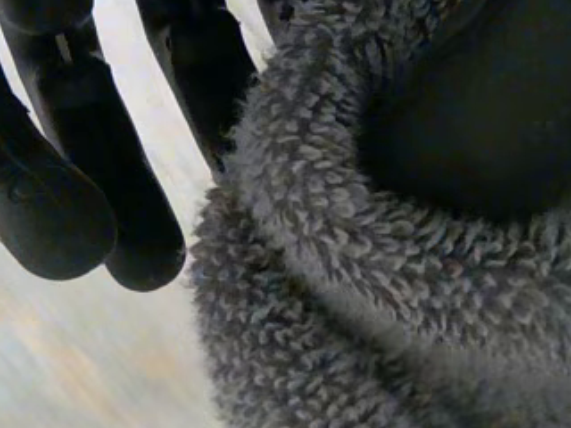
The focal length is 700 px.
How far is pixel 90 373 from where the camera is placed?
51.3cm

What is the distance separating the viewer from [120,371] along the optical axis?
0.515m

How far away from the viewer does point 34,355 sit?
0.515m

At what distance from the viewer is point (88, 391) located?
509 mm

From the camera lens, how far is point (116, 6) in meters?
0.620

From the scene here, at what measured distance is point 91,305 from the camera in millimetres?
530

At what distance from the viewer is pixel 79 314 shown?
0.527 metres

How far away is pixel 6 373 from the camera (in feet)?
1.672

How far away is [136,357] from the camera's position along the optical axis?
0.519 metres
